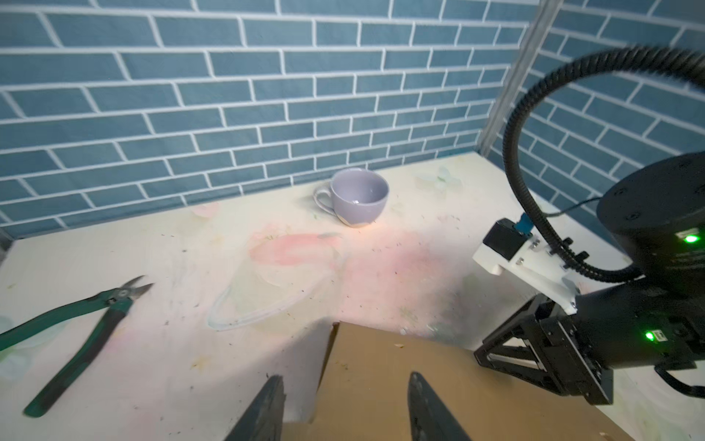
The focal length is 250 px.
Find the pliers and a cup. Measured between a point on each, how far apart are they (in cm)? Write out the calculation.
Pliers: at (116, 299), depth ≈ 37.1 cm
Cup: at (356, 190), depth ≈ 54.2 cm
Gap across the image ≈ 41.1 cm
Depth gap = 54.2 - 37.1 = 17.1 cm
Total distance = sqrt(gap across the image^2 + depth gap^2) = sqrt(41.1^2 + 17.1^2) = 44.5 cm
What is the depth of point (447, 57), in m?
0.603
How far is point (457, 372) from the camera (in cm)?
25.1
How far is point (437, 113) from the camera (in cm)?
69.8
